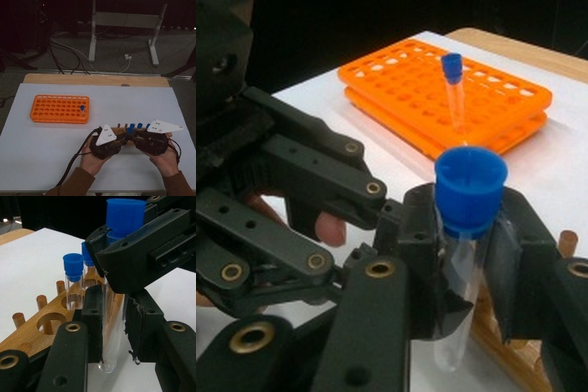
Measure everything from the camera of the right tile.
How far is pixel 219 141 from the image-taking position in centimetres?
12.9

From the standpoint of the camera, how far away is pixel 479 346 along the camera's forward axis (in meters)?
0.219

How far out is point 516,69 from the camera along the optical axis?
477mm

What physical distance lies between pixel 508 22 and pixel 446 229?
1655 mm

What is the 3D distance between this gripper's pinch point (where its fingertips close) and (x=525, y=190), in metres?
0.225

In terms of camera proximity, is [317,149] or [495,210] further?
[317,149]

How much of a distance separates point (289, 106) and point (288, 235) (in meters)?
0.062

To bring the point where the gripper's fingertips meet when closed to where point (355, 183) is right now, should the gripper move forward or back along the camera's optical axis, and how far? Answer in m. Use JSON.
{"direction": "forward", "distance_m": 0.020}

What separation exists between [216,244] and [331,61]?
1209 millimetres

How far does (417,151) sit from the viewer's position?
1.251 ft

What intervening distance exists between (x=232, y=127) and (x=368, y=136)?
292 millimetres

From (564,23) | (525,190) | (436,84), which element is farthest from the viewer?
(564,23)

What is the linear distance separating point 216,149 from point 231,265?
1.76 inches

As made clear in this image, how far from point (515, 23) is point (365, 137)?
1.330 m

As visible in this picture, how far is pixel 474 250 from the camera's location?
0.079 meters

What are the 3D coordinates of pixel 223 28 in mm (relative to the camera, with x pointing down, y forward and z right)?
(-54, 120, -54)

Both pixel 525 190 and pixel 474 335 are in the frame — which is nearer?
pixel 474 335

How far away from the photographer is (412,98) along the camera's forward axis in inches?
14.56

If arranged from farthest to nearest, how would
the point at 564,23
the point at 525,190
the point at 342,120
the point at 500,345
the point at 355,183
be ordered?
the point at 564,23, the point at 342,120, the point at 525,190, the point at 500,345, the point at 355,183

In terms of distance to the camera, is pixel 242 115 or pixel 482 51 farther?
pixel 482 51

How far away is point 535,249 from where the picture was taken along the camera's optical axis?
68mm

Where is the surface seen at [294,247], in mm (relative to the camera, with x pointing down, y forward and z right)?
(15, 110, -29)

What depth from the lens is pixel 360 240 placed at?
0.304 m

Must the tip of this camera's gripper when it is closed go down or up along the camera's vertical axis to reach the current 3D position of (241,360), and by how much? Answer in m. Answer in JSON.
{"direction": "down", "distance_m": 0.017}

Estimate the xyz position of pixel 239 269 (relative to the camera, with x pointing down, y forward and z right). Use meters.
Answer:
(0.020, 0.104, -0.042)

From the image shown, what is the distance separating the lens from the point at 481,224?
72 millimetres

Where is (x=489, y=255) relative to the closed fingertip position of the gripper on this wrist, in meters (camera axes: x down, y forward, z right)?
(0.008, -0.027, 0.004)
